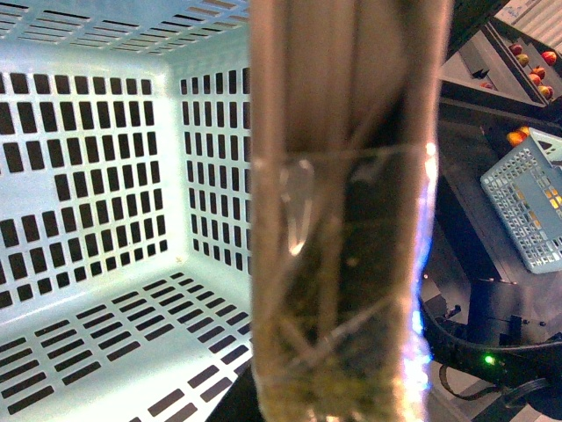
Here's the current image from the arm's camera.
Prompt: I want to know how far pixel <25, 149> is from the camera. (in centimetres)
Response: 24.8 cm

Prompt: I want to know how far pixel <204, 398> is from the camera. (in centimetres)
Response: 22.9 cm

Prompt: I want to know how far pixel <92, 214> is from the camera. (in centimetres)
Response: 29.2 cm

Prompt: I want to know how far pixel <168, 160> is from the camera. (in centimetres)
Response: 32.6 cm

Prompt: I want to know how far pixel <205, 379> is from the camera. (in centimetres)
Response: 24.1 cm

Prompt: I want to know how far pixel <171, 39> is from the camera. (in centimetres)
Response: 25.6 cm

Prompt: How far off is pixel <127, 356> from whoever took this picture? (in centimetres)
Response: 25.2 cm

